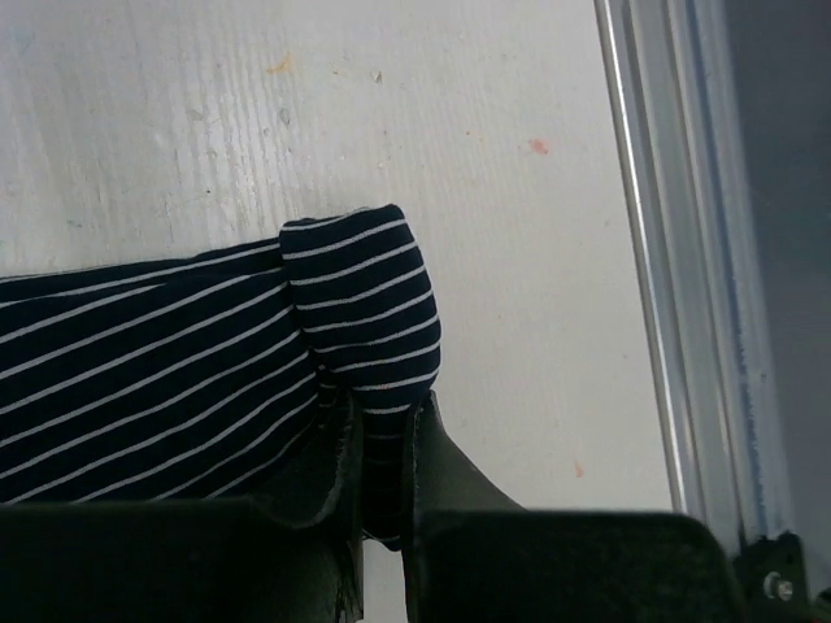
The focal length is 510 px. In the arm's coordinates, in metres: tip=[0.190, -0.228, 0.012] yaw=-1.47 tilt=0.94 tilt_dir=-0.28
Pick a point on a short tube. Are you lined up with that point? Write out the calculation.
Short tube: pixel (364, 312)
Spot straight below the gripper: (396, 399)
Gap right in the image ≈ -0.016 m
Gap up in the image ≈ 0.025 m
Image right, in the arm's axes = (cos(yaw), sin(yaw)) = (cos(-1.47), sin(-1.47)) = (0.101, -0.995)
Image up, in the arm's axes = (-sin(yaw), cos(yaw)) = (0.995, 0.101)
Move = gap right * image right + gap up * image up = -0.016 * (0.101, -0.995) + 0.025 * (0.995, 0.101) = (0.023, 0.018) m
Goal = tip + move = (0.190, -0.228) + (0.023, 0.018) = (0.213, -0.210) m
Distance to move = sqrt(0.023^2 + 0.018^2) = 0.029 m
Lined up (within 0.02 m)? 0.029 >= 0.02, so no
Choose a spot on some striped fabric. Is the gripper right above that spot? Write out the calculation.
Striped fabric: pixel (156, 364)
Spot straight below the gripper: (396, 399)
Gap right in the image ≈ -0.062 m
Gap up in the image ≈ 0.012 m
Image right, in the arm's axes = (cos(yaw), sin(yaw)) = (cos(-1.47), sin(-1.47)) = (0.101, -0.995)
Image up, in the arm's axes = (-sin(yaw), cos(yaw)) = (0.995, 0.101)
Move = gap right * image right + gap up * image up = -0.062 * (0.101, -0.995) + 0.012 * (0.995, 0.101) = (0.006, 0.063) m
Goal = tip + move = (0.190, -0.228) + (0.006, 0.063) = (0.196, -0.165) m
Distance to move = sqrt(0.006^2 + 0.063^2) = 0.063 m
Lined up (within 0.02 m)? 0.063 >= 0.02, so no
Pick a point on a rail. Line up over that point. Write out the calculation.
Rail: pixel (675, 260)
Spot straight below the gripper: (396, 399)
Gap right in the image ≈ 0.150 m
Gap up in the image ≈ 0.051 m
Image right, in the arm's axes = (cos(yaw), sin(yaw)) = (cos(-1.47), sin(-1.47)) = (0.101, -0.995)
Image up, in the arm's axes = (-sin(yaw), cos(yaw)) = (0.995, 0.101)
Move = gap right * image right + gap up * image up = 0.150 * (0.101, -0.995) + 0.051 * (0.995, 0.101) = (0.066, -0.144) m
Goal = tip + move = (0.190, -0.228) + (0.066, -0.144) = (0.256, -0.372) m
Distance to move = sqrt(0.066^2 + (-0.144)^2) = 0.158 m
Already lined up (within 0.02 m)? 0.158 >= 0.02, so no
